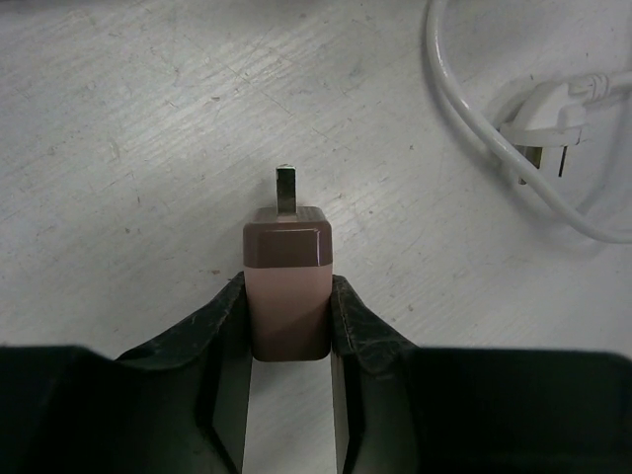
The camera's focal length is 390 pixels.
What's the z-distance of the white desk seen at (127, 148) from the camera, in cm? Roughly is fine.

13 centimetres

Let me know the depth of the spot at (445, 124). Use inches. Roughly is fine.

7 inches

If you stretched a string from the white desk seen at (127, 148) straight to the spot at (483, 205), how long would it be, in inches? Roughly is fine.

6 inches

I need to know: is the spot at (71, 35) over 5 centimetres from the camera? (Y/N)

Y

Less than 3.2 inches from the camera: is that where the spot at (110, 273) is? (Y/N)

N

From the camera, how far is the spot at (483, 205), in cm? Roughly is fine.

18 centimetres

